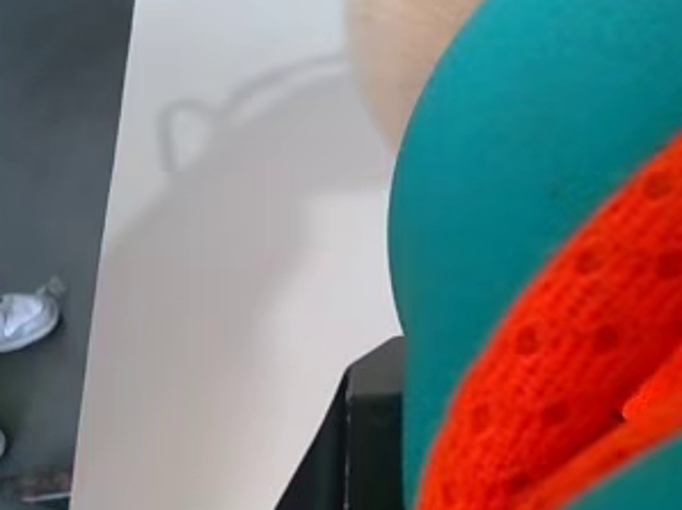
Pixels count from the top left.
[INFO] closer: the surface at (120, 319) or the surface at (559, 81): The surface at (559, 81)
[INFO] depth to the surface at (213, 344): 12.7 inches
[INFO] the surface at (465, 376) distance from lens: 2.2 inches
[INFO] the surface at (406, 206)/the surface at (10, 312) farther from lens: The surface at (10, 312)
[INFO] the surface at (417, 307) depth from viewpoint: 2.4 inches
[INFO] straight-line distance the surface at (120, 319) to the surface at (213, 344): 1.5 inches
